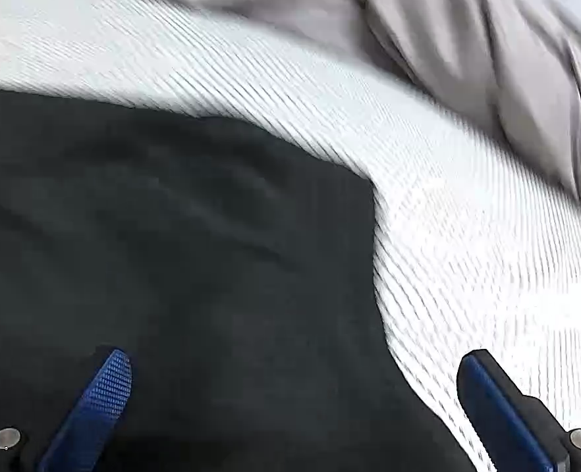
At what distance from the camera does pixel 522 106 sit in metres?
0.409

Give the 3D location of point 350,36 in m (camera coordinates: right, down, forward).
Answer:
(0.078, -0.254, 0.470)

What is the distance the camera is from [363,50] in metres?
0.474

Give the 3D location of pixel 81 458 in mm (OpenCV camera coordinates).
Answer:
(-46, 50, 72)

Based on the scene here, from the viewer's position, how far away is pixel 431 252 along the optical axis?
273mm

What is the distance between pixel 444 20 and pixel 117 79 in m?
0.371

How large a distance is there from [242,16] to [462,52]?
11.03 inches

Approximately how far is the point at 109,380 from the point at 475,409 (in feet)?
0.328

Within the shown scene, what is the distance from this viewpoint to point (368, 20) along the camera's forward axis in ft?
1.478

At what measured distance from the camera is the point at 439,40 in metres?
0.423

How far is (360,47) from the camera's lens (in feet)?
1.553

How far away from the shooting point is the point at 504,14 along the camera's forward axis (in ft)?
1.308

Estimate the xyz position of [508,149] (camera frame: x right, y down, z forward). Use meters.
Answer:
(0.270, -0.107, 0.443)

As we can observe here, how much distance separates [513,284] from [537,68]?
0.294m

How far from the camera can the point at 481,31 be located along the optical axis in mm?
403

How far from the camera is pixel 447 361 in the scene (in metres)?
0.213
